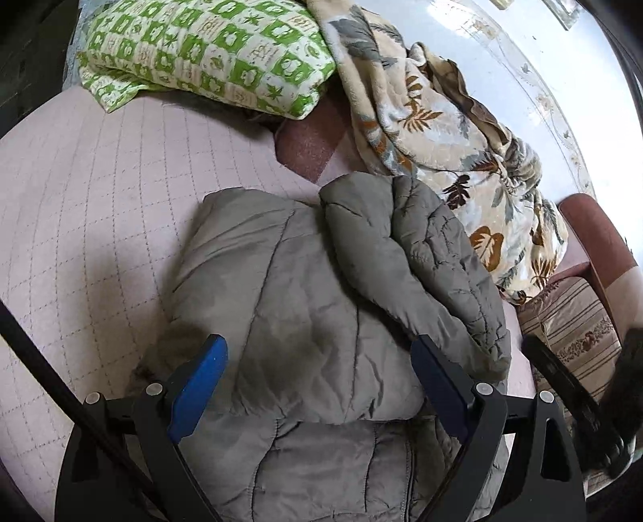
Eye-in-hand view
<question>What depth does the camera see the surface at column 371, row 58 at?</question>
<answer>0.243 metres</answer>
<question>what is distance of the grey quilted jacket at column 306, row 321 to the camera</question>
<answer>0.160 metres</answer>
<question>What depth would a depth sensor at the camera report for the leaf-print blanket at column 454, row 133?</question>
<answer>0.378 metres</answer>
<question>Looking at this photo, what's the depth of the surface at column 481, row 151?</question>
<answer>0.389 metres</answer>
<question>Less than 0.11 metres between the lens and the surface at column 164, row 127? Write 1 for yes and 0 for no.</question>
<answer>0</answer>
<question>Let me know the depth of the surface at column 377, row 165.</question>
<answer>0.361 metres</answer>
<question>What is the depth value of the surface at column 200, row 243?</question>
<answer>0.164 metres</answer>
